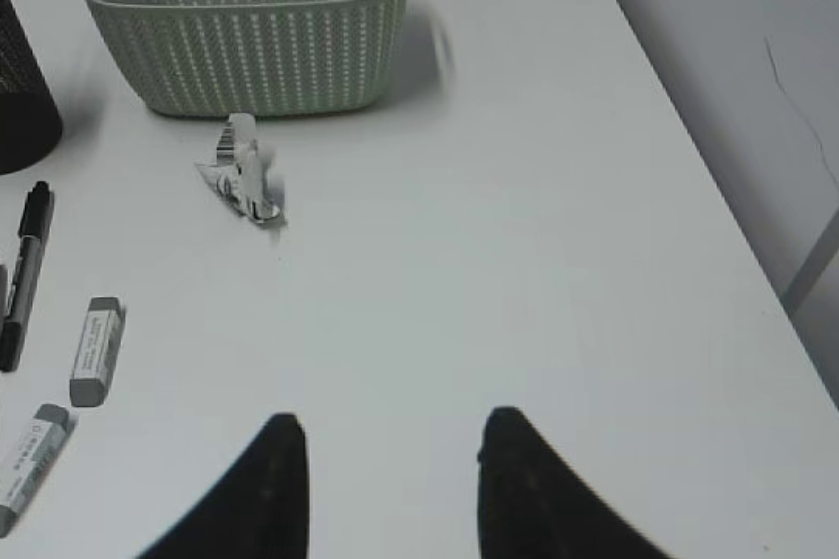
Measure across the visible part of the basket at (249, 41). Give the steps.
True span: about 17.5 cm
Opposite edges: (107, 44), (397, 44)
Span in the image = 397 - 107 = 290 px
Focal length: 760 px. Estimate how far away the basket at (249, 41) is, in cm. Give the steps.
Distance = focal length * true span / span in the image = 760 * 17.5 / 290 = 45.9 cm
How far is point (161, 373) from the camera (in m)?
0.39
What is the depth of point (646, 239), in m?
0.44
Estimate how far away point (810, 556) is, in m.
0.33
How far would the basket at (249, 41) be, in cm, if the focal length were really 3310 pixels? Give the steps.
Distance = focal length * true span / span in the image = 3310 * 17.5 / 290 = 199.7 cm
